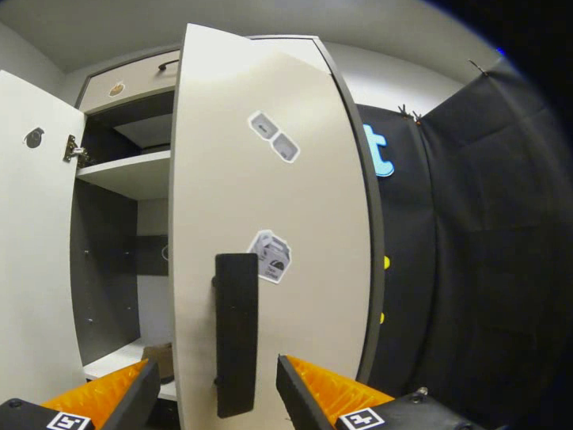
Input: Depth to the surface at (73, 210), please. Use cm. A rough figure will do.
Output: Approx. 35 centimetres.
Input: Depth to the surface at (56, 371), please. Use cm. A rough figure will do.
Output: Approx. 20 centimetres.
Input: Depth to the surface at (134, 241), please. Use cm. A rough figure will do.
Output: Approx. 58 centimetres.
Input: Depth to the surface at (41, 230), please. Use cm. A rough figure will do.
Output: Approx. 26 centimetres.
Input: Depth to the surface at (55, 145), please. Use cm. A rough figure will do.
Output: Approx. 30 centimetres.
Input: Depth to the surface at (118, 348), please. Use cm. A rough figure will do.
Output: Approx. 41 centimetres.
